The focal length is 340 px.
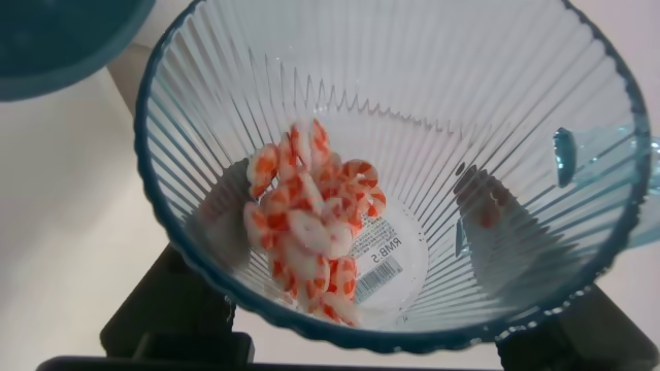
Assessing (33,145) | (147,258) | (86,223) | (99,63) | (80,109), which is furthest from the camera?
(147,258)

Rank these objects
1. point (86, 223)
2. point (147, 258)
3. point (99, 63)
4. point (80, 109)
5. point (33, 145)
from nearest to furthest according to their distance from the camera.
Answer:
point (99, 63) < point (33, 145) < point (80, 109) < point (86, 223) < point (147, 258)

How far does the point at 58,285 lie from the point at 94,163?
0.089 metres

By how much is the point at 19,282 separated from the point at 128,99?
0.143 meters

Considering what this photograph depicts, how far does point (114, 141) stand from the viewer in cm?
25.6

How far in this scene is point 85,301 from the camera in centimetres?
26.9

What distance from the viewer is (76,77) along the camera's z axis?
3.56 inches

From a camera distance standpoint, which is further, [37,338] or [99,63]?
[37,338]

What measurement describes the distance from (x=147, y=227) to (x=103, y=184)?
11.1cm

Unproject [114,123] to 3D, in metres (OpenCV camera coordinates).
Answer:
(-0.159, -0.050, 0.249)

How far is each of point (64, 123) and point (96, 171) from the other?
2.06 inches

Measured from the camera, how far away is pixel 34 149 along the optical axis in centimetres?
18.2

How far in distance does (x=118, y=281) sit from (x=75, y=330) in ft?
0.187

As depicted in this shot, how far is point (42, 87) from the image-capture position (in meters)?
0.082

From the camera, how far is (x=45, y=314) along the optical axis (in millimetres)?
226

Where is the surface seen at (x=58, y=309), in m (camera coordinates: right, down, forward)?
(-0.193, 0.086, 0.237)

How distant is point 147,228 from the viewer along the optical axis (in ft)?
1.166

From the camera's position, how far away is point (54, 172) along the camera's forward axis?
0.201 metres

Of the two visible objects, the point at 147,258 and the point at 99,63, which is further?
the point at 147,258

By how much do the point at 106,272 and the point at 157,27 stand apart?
0.210 m

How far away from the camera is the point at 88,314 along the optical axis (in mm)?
278

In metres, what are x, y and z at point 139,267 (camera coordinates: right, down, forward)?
(-0.203, 0.084, 0.359)

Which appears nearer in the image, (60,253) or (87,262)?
(60,253)
